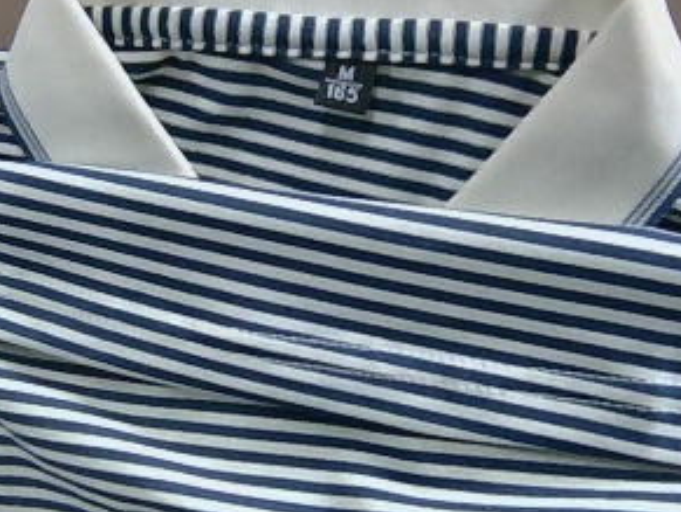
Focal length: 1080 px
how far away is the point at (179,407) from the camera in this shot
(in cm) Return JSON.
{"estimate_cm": 28.6}

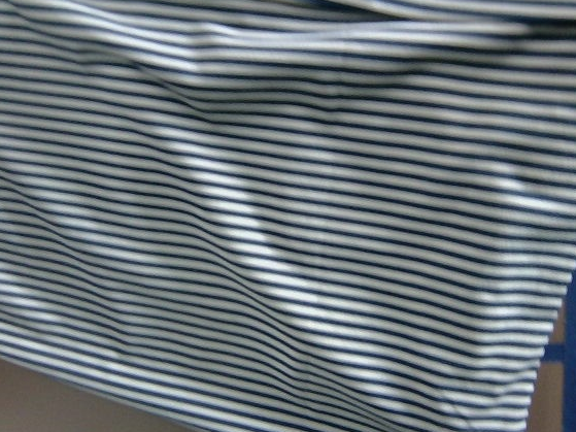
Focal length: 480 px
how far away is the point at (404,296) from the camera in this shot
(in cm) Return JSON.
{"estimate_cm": 24.0}

